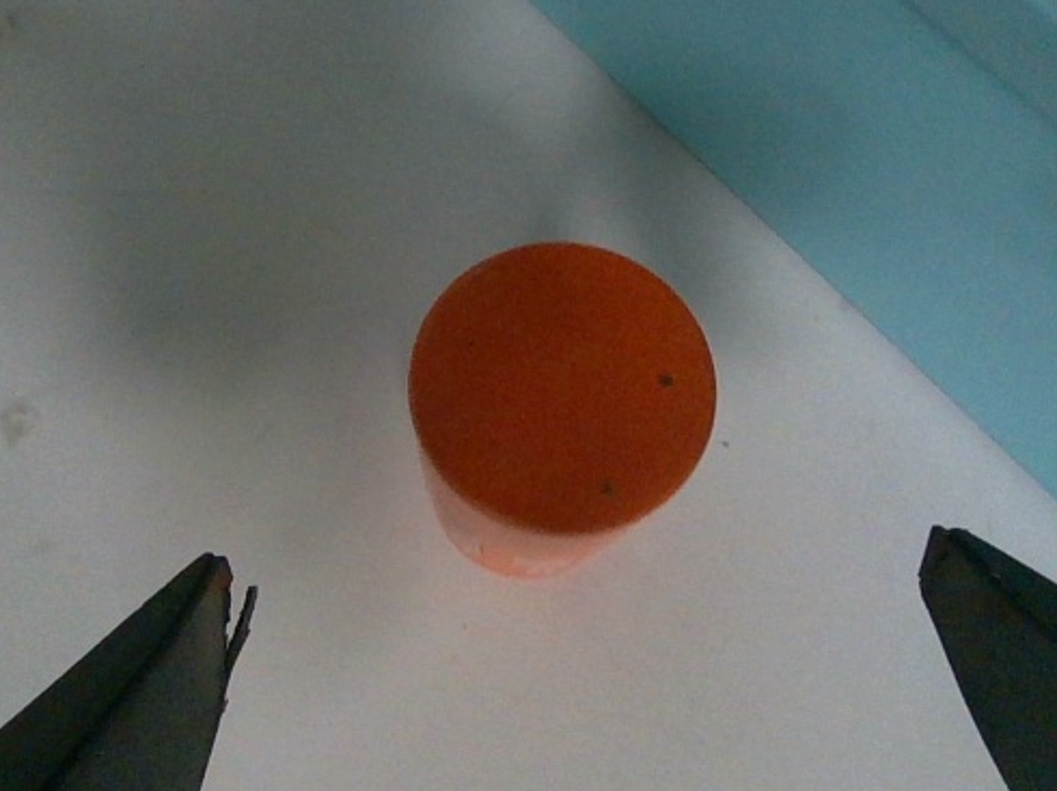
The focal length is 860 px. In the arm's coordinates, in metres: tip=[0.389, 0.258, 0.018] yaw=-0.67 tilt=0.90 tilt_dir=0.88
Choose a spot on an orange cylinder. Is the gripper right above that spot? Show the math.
Orange cylinder: pixel (561, 391)
Going straight down, the gripper lands at: (494, 634)
Offset right in the picture ≈ 0.005 m
Offset up in the picture ≈ 0.027 m
Picture right, in the arm's axes = (cos(yaw), sin(yaw)) = (cos(-0.67), sin(-0.67)) = (0.784, -0.621)
Picture up, in the arm's axes = (-sin(yaw), cos(yaw)) = (0.621, 0.784)
Move = offset right · picture right + offset up · picture up = 0.005 · (0.784, -0.621) + 0.027 · (0.621, 0.784) = (0.021, 0.018) m
New position = tip + move = (0.389, 0.258) + (0.021, 0.018) = (0.410, 0.276) m
Length of the move = √(0.021² + 0.018²) = 0.028 m
Lined up (within 0.02 m)? 0.028 ≥ 0.02, so no
